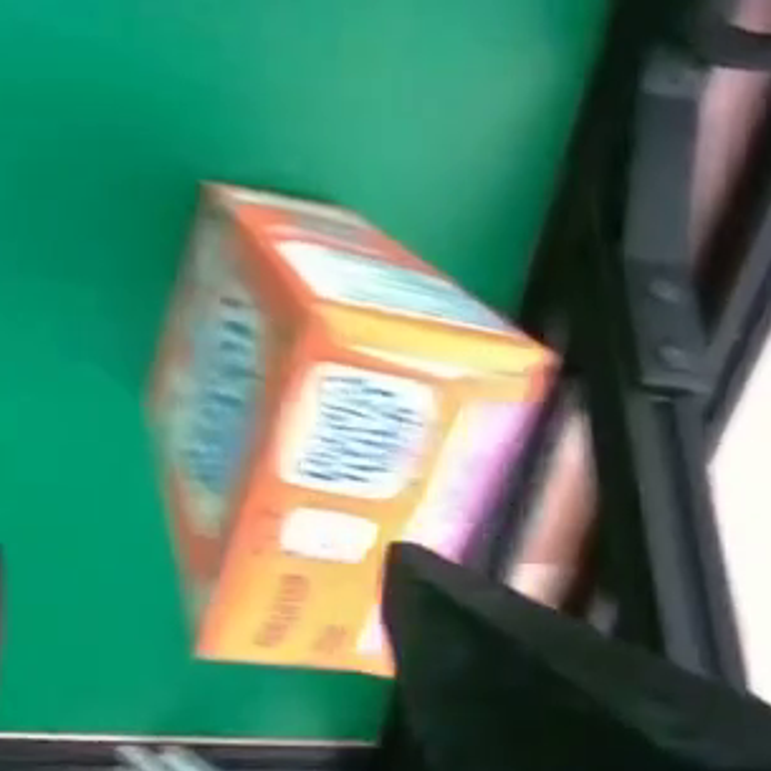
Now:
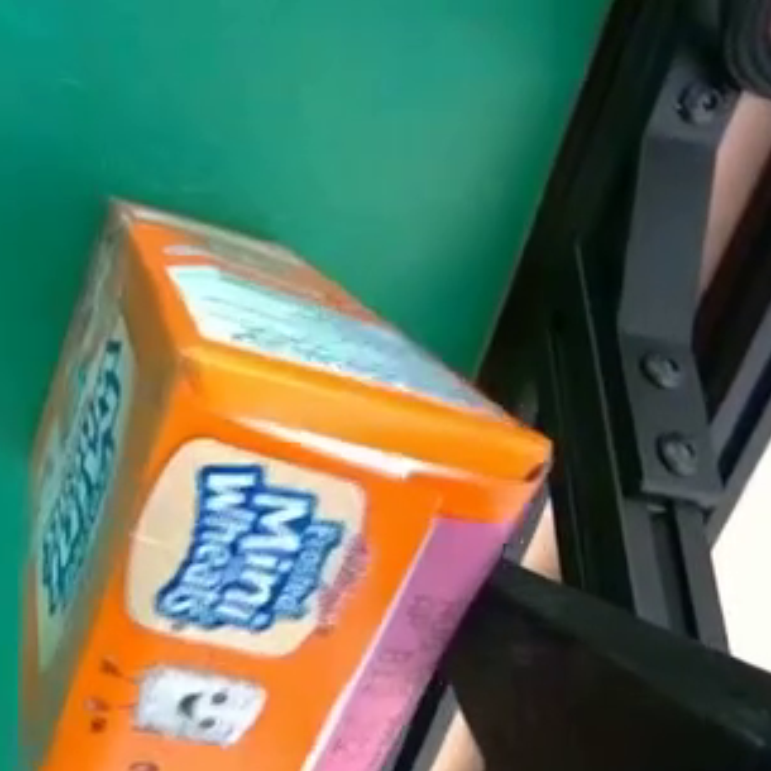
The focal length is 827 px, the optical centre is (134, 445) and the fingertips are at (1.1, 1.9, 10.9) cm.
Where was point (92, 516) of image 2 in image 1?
[233, 423]
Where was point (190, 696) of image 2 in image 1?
[323, 528]
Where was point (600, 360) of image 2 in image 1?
[609, 282]
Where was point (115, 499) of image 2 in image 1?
[257, 408]
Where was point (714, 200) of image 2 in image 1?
[702, 145]
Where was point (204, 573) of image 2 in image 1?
[330, 447]
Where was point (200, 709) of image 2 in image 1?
[330, 536]
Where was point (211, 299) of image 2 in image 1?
[316, 268]
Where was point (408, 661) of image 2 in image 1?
[466, 498]
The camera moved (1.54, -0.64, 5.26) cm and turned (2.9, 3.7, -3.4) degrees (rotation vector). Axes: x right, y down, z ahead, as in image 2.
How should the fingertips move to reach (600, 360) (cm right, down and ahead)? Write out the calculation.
In image 1: (609, 282)
Lens distortion: small
With the camera's turn undone = (609, 282) rotated by (-2.9, -3.7, 3.4) degrees = (544, 355)
Parallax in x = 544 - 600 = -56 px
Pixels from centre = 544 - 134 = 410 px
Depth = (focal length × move right - pixels from centre × move ahead) / parallax = (827 × 1.54 - 410 × 5.26) / (-56) = (1273.58 - 2156.6) / (-56) = -883.02 / (-56) = 15.8 cm
Right of the camera ≈ 9.0 cm
Down from the camera ≈ -1.7 cm
Offset = (right, down, depth) - fingertips = (9.0, -1.7, 15.8) - (1.1, 1.9, 10.9) = (7.9, -3.6, 4.9) cm
Between the fingers? no
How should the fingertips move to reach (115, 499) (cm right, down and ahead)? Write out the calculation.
In image 1: (257, 408)
Lens distortion: small
With the camera's turn undone = (257, 408) rotated by (-2.9, -3.7, 3.4) degrees = (204, 456)
Parallax in x = 204 - 115 = 89 px
Pixels from centre = 204 - 134 = 70 px
Depth = (focal length × move right - pixels from centre × move ahead) / parallax = (827 × 1.54 - 70 × 5.26) / 89 = (1273.58 - 368.2) / 89 = 905.38 / 89 = 10.2 cm
Right of the camera = (x - centre x) × depth / focal length = (115 - 134) × 10.2 / 827 = -0.2 cm
Down from the camera = (y - centre y) × depth / focal length = (499 - 445) × 10.2 / 827 = 0.7 cm
Offset = (right, down, depth) - fingertips = (-0.2, 0.7, 10.2) - (1.1, 1.9, 10.9) = (-1.3, -1.2, -0.7) cm
Between the fingers? maybe
